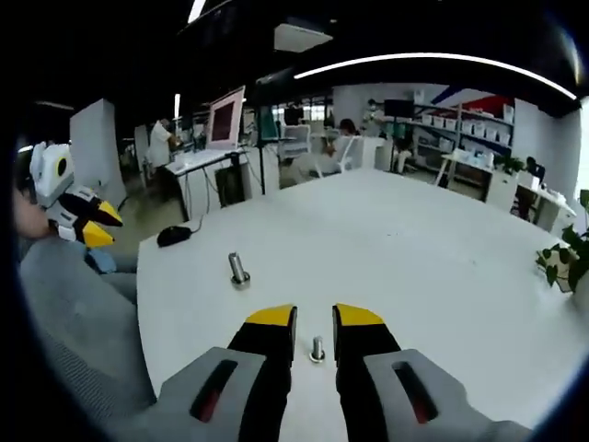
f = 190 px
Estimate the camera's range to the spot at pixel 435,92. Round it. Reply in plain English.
Approximately 3.6 m.

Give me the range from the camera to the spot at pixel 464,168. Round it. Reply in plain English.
Estimated at 3.4 m.

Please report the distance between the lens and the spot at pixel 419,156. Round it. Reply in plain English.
Depth: 4.5 m.

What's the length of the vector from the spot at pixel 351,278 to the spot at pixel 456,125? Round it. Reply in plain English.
Just about 5.4 m.

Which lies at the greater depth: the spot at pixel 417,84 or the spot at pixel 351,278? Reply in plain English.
The spot at pixel 417,84 is farther.

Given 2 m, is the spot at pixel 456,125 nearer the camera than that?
No.

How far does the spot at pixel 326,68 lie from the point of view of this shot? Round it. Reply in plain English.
That's 4.0 m.

